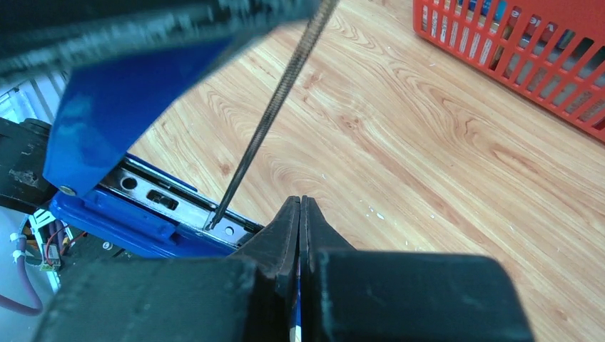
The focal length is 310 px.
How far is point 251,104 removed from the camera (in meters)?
0.428

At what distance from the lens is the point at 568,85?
29.7 cm

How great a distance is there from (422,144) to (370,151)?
60mm

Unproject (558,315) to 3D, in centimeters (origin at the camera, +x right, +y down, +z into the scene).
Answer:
(23.0, 13.0, 26.9)

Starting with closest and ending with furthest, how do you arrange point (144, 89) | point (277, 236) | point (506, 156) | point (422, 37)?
point (144, 89) < point (277, 236) < point (506, 156) < point (422, 37)

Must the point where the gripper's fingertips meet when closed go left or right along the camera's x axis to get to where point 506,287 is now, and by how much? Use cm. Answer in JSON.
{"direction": "right", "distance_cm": 2.8}

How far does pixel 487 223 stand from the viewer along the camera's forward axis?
31.1 centimetres

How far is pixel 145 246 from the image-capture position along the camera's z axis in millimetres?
127

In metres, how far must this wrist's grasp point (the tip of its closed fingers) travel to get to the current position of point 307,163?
0.228

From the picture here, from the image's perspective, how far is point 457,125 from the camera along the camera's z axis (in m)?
0.360

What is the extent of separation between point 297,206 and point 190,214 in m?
0.045

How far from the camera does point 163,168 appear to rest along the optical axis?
41.0 cm

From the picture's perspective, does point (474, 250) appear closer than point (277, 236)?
No

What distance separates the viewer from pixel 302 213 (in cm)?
12.0

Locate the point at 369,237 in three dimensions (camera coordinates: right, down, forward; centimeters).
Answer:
(7.4, 7.3, 32.6)

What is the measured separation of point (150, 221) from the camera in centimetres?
12.3

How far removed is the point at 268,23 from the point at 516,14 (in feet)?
1.135

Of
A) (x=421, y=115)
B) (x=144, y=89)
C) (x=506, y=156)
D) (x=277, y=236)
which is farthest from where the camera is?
(x=421, y=115)

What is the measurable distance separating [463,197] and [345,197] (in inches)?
4.92

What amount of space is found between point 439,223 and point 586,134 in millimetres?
191

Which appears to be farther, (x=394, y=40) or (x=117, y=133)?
(x=394, y=40)

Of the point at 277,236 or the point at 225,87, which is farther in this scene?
the point at 225,87

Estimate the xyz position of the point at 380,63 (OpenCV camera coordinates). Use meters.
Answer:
(0.111, -0.146, 0.418)

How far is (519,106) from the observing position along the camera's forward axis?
35.6 cm

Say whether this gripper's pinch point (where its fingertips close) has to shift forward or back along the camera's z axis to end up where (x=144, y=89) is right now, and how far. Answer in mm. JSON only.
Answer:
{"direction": "back", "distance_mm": 87}

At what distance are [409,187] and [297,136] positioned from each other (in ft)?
0.490

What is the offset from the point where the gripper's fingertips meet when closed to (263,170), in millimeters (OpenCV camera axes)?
(-39, -16, 233)
